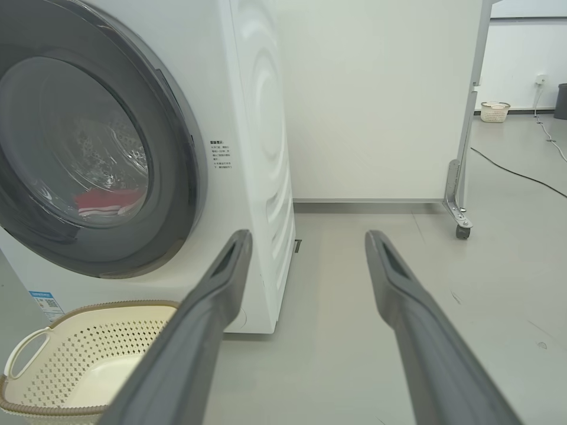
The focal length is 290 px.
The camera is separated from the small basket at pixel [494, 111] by 2.501 m.
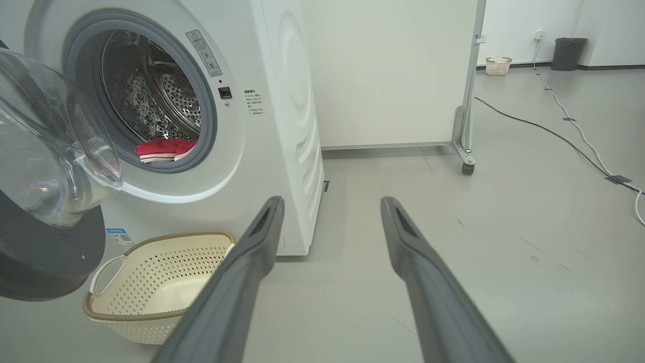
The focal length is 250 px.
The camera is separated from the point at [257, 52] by 0.414 m.
